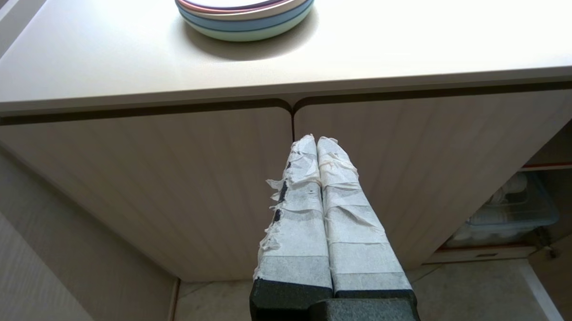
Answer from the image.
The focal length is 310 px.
The spot at column 233, row 206 sits 633 mm from the camera.
The spot at column 119, row 291 sits 812 mm from the camera.
The spot at column 330, row 76 sits 380 mm from the camera.
The spot at column 170, row 198 sits 598 mm from the camera.
